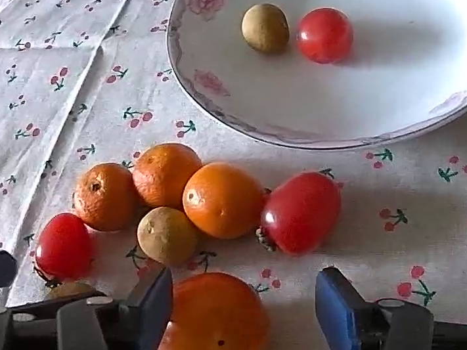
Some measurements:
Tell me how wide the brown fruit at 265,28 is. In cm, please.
roughly 2.4 cm

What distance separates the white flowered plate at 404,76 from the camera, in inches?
roughly 8.8 in

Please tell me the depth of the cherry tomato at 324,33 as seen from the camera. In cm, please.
roughly 22.6 cm

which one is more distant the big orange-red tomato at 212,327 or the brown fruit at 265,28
the brown fruit

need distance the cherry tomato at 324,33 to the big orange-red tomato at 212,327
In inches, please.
roughly 5.7 in

